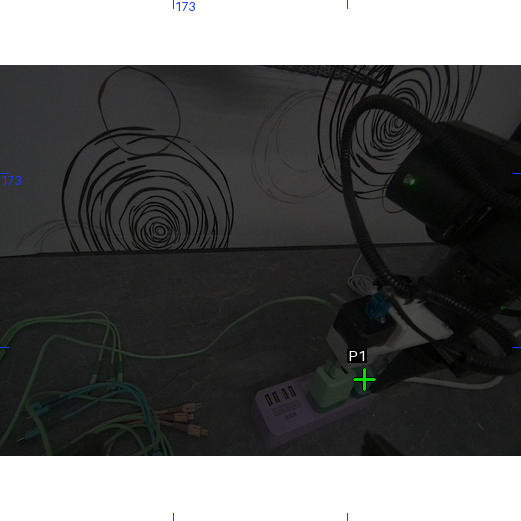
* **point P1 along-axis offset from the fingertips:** 16 cm.
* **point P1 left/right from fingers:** 15 cm right.
